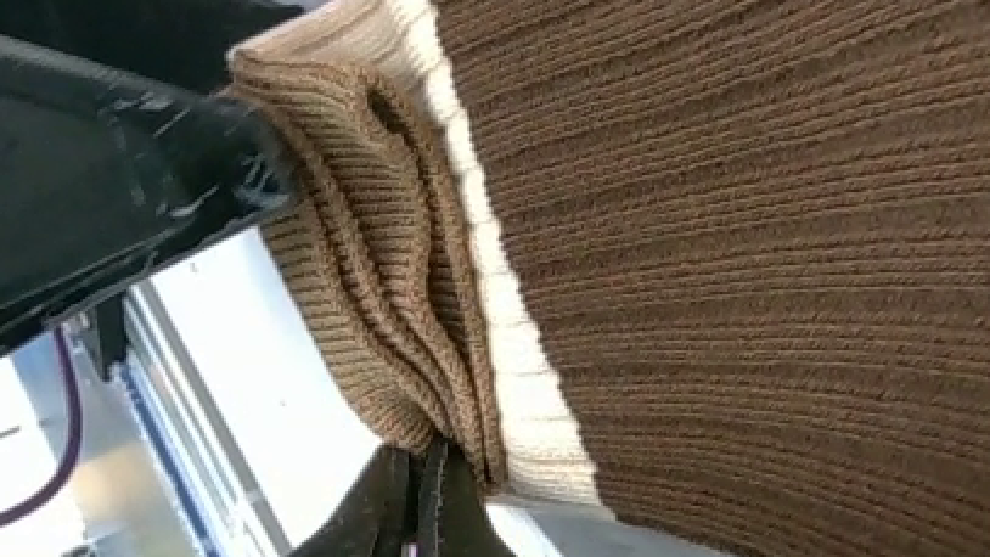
Input: What side-to-side motion aligns the claw with the sock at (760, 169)? Answer in a sentence.
Output: In the left-right direction, the sock is displaced from the claw by 33 mm right.
